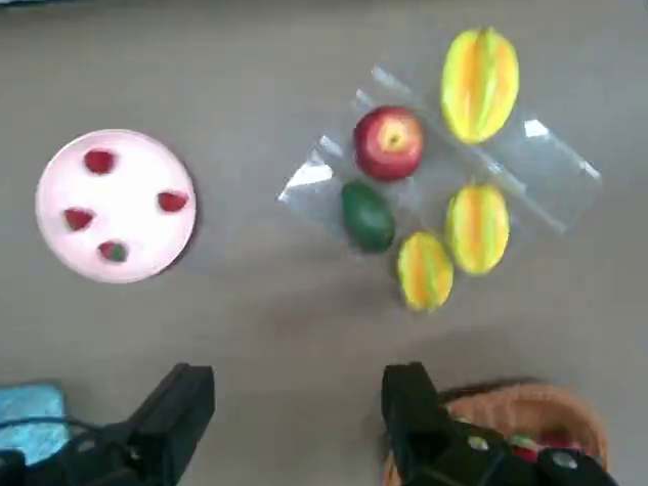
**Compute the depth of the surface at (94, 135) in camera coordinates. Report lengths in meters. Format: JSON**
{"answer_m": 0.513}

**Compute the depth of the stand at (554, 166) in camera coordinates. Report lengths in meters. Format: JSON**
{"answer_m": 0.596}

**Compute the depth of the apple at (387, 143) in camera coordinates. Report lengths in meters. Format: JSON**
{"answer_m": 0.410}

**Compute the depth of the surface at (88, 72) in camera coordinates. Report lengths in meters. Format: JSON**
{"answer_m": 0.521}

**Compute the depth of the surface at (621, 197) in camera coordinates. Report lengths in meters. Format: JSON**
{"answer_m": 0.611}

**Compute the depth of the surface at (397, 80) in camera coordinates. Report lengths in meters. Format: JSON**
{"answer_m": 0.561}

